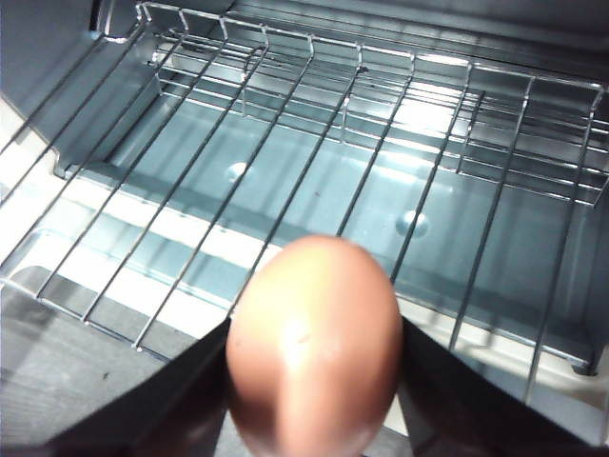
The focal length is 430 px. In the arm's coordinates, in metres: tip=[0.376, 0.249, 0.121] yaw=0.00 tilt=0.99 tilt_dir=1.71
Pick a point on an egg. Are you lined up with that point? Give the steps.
Egg: pixel (314, 347)
Going straight down, the gripper lands at: (315, 330)
Gap right in the image ≈ 0.006 m
Gap up in the image ≈ -0.018 m
Image right, in the arm's axes = (cos(yaw), sin(yaw)) = (cos(0.00), sin(0.00)) = (1.000, 0.000)
Image up, in the arm's axes = (-sin(yaw), cos(yaw)) = (0.000, 1.000)
Move = gap right × image right + gap up × image up = 0.006 × (1.000, 0.000) + (-0.018) × (0.000, 1.000) = (0.006, -0.018) m
New position = tip + move = (0.376, 0.249) + (0.006, -0.018) = (0.382, 0.231) m
Distance to move = √(0.006² + (-0.018)²) = 0.019 m
Lined up (within 0.02 m)? 0.019 < 0.02, so yes
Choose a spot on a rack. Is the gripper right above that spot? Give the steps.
Rack: pixel (314, 153)
Going straight down, the gripper lands at: (315, 330)
Gap right in the image ≈ -0.010 m
Gap up in the image ≈ 0.116 m
Image right, in the arm's axes = (cos(yaw), sin(yaw)) = (cos(0.00), sin(0.00)) = (1.000, 0.000)
Image up, in the arm's axes = (-sin(yaw), cos(yaw)) = (0.000, 1.000)
Move = gap right × image right + gap up × image up = -0.010 × (1.000, 0.000) + 0.116 × (0.000, 1.000) = (-0.010, 0.116) m
New position = tip + move = (0.376, 0.249) + (-0.010, 0.116) = (0.366, 0.365) m
Distance to move = √((-0.010)² + 0.116²) = 0.116 m
Lined up (within 0.02 m)? 0.116 ≥ 0.02, so no
